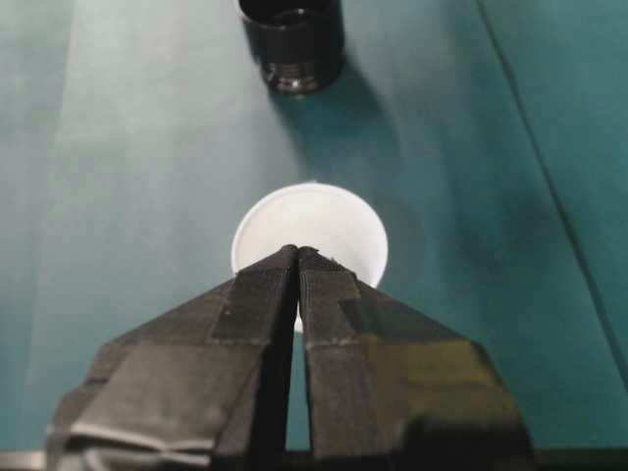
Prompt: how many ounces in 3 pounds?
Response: 3 pounds is 48 ounces.

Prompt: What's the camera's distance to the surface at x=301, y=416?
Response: approximately 33.0 centimeters

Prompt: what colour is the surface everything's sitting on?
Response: It's teal.

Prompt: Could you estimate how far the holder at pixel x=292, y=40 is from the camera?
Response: approximately 39.6 centimeters

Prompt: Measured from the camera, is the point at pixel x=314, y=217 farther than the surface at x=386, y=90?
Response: no

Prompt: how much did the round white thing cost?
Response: I can't tell its price from a photo.

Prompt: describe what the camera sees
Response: Two dark gripper fingers reach over a round white object on a flat surface, with a shiny cylindrical container standing behind it.

